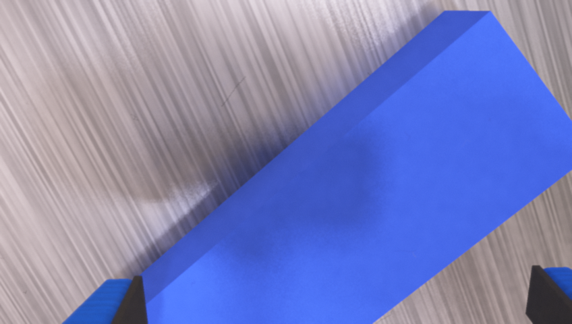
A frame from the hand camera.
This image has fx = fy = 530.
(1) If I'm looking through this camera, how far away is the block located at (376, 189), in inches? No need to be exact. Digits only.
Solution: 5
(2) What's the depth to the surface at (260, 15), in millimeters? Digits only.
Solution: 151
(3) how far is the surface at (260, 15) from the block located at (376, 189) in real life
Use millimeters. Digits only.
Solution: 60
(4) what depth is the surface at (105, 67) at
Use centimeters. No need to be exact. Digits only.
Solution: 15
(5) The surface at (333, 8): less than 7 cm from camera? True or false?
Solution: false
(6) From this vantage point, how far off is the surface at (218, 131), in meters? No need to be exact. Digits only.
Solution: 0.16
